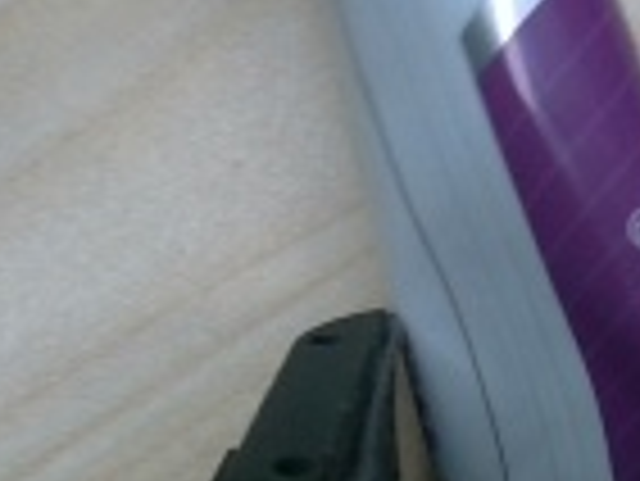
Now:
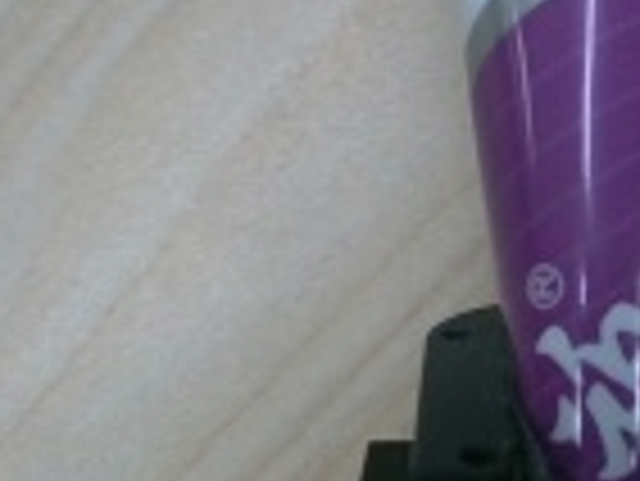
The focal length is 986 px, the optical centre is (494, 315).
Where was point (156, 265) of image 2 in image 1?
out of view
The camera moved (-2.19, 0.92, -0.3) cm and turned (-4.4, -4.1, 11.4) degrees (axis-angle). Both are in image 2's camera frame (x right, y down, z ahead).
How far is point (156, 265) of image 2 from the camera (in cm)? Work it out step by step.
Match in image 1: out of view, so can't triangulate
Depth ≈ 11.8 cm
